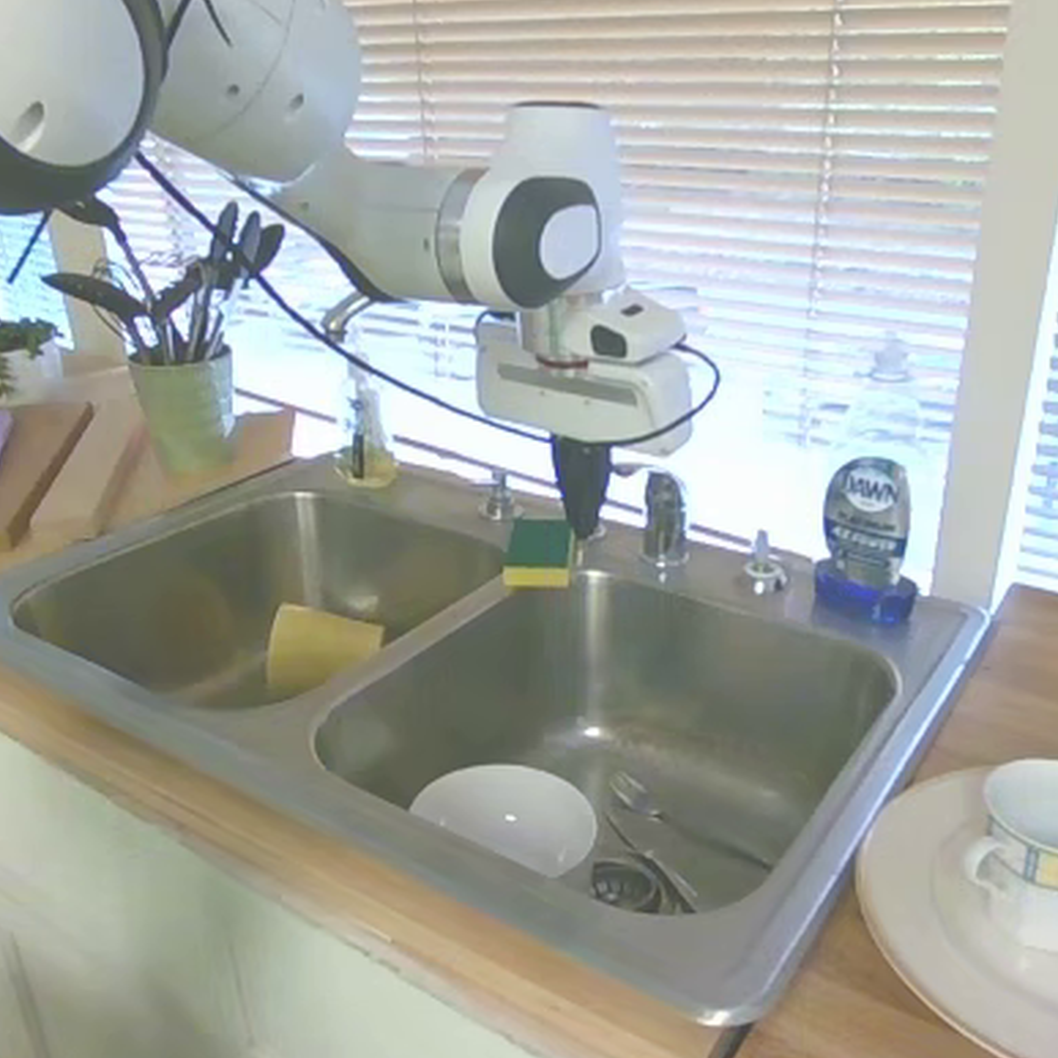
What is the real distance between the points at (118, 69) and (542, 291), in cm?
37.0
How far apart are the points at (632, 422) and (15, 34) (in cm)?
53.8
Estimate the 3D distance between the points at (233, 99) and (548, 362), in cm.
38.0
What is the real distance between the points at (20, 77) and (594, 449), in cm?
56.7
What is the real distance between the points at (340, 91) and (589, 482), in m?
0.420
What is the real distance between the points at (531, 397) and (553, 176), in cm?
20.8
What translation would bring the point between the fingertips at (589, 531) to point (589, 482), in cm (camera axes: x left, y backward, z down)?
0.2, 4.2, -4.0
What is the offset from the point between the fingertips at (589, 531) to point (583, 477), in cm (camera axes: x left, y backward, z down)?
0.6, 4.0, -4.4
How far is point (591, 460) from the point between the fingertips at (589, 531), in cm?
7.8
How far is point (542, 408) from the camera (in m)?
0.876
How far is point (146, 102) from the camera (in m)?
0.395
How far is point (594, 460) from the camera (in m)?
0.873
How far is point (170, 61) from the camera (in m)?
0.461
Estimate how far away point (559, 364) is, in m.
0.829
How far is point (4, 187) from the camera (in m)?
0.361
